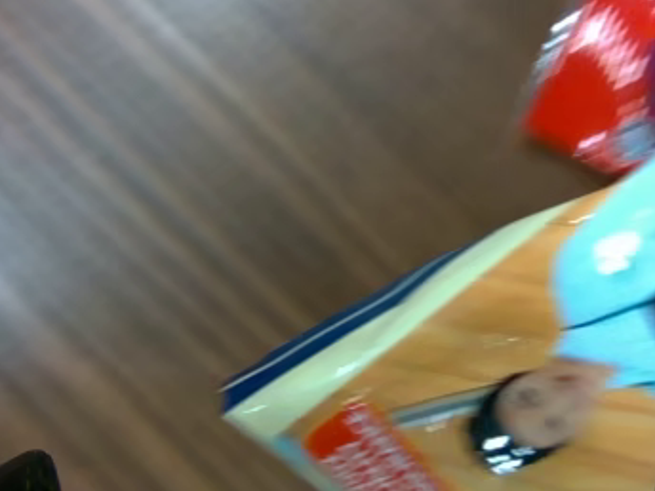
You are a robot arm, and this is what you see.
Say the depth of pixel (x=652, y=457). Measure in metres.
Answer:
0.107 metres
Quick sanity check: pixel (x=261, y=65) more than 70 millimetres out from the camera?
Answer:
Yes
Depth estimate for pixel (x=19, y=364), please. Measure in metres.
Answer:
0.166 metres
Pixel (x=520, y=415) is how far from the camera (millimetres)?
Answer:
109 millimetres
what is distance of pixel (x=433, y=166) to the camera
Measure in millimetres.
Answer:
158 millimetres
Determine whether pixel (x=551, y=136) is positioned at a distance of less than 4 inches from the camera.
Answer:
No
